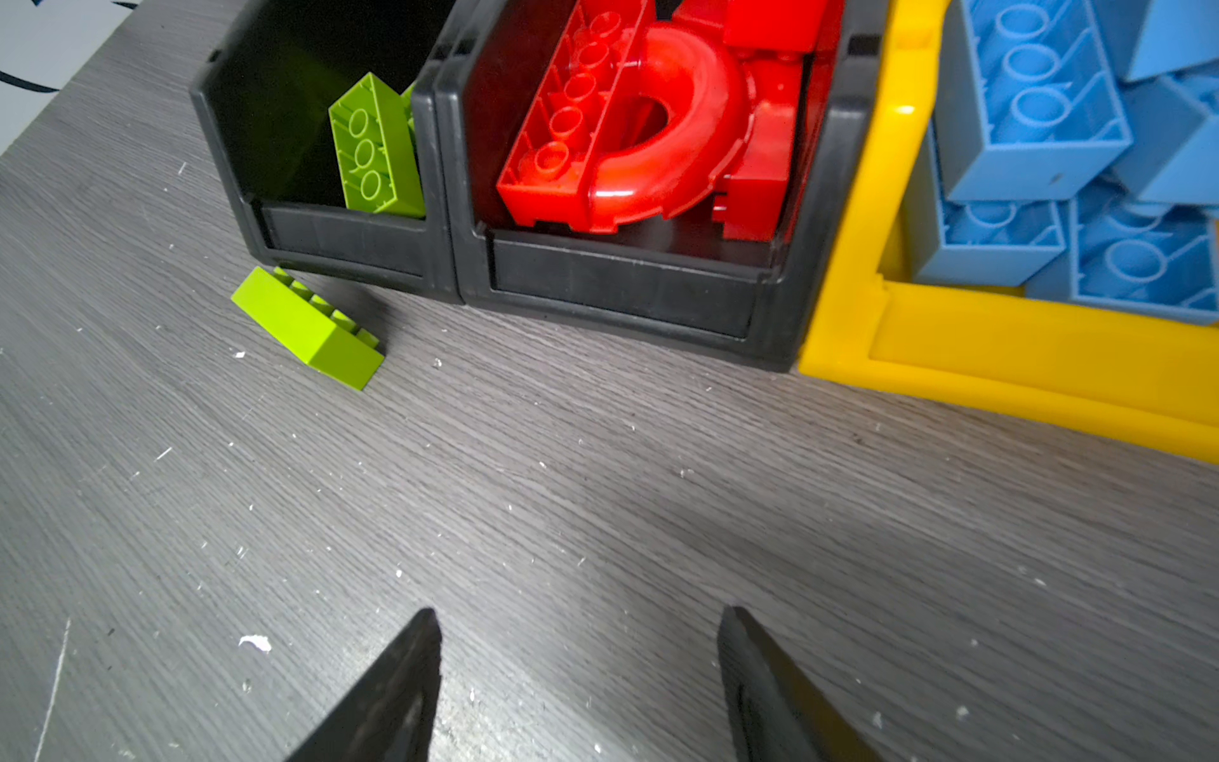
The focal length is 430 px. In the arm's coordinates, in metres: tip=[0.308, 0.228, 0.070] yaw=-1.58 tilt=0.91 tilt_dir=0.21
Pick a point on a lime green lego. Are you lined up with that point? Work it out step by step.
Lime green lego: at (319, 334)
Spot straight below the gripper: (624, 611)
Offset right in the image ≈ -0.116 m
Offset up in the image ≈ 0.097 m
Image right, in the arm's axes = (cos(yaw), sin(yaw)) = (cos(-1.58), sin(-1.58)) = (-0.009, -1.000)
Image up, in the arm's axes = (-sin(yaw), cos(yaw)) = (1.000, -0.009)
Move = offset right * image right + offset up * image up = -0.116 * (-0.009, -1.000) + 0.097 * (1.000, -0.009) = (0.098, 0.115) m
Goal = tip + move = (0.308, 0.228) + (0.098, 0.115) = (0.406, 0.343) m
Length of the move = sqrt(0.098^2 + 0.115^2) = 0.151 m
Lined up (within 0.02 m)? 0.151 >= 0.02, so no
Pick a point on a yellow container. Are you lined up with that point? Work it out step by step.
Yellow container: at (962, 326)
Spot straight below the gripper: (624, 611)
Offset right in the image ≈ 0.098 m
Offset up in the image ≈ 0.064 m
Image right, in the arm's axes = (cos(yaw), sin(yaw)) = (cos(-1.58), sin(-1.58)) = (-0.009, -1.000)
Image up, in the arm's axes = (-sin(yaw), cos(yaw)) = (1.000, -0.009)
Move = offset right * image right + offset up * image up = 0.098 * (-0.009, -1.000) + 0.064 * (1.000, -0.009) = (0.063, -0.099) m
Goal = tip + move = (0.308, 0.228) + (0.063, -0.099) = (0.371, 0.129) m
Length of the move = sqrt(0.063^2 + (-0.099)^2) = 0.117 m
Lined up (within 0.02 m)? 0.117 >= 0.02, so no
